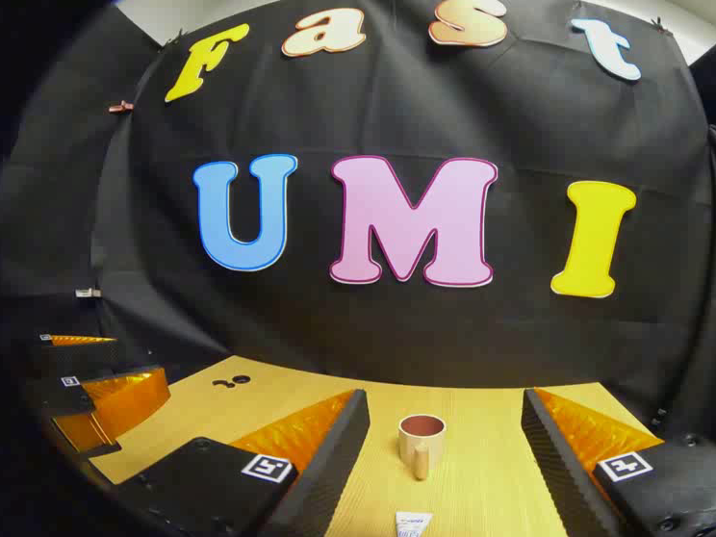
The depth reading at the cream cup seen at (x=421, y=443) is 39.0 cm.
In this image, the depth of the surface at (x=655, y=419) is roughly 45.3 cm.
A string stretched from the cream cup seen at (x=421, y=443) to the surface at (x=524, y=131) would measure 70.0 cm.
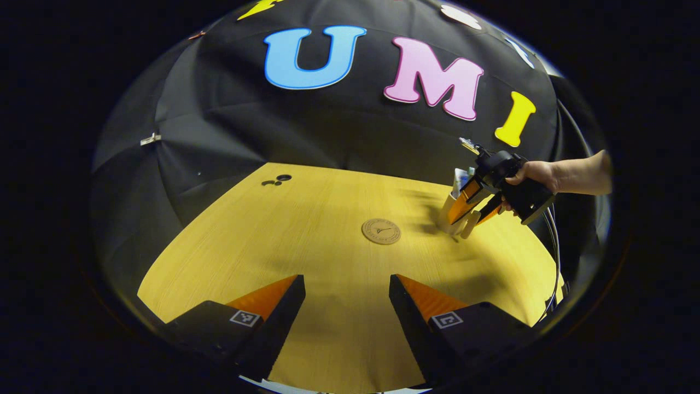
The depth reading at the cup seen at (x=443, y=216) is 39.6 cm.
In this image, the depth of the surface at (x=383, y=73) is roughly 39.8 cm.
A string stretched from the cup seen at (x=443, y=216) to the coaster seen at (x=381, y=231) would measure 17.3 cm.
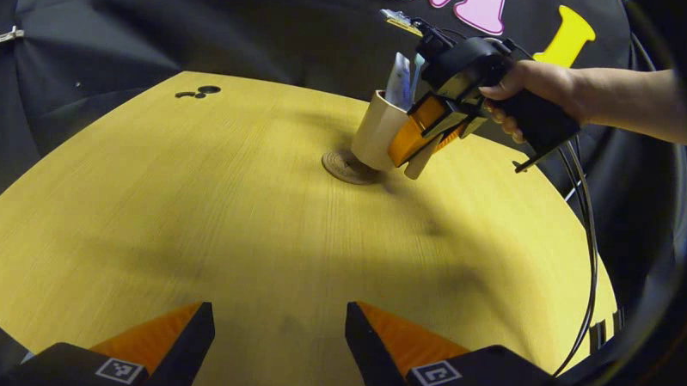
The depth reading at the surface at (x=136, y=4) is 35.4 cm.
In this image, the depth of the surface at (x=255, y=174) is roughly 32.8 cm.
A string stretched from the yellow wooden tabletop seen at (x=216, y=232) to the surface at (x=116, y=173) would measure 16.7 cm.
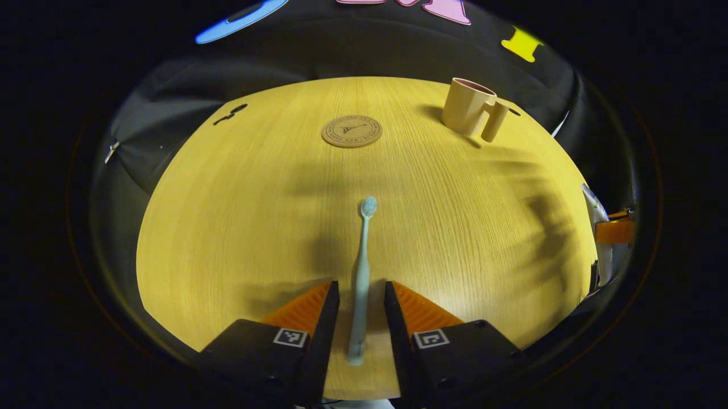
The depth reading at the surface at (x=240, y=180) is 20.0 cm.
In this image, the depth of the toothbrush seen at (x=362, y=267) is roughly 14.5 cm.
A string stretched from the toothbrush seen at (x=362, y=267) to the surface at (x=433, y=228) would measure 7.9 cm.
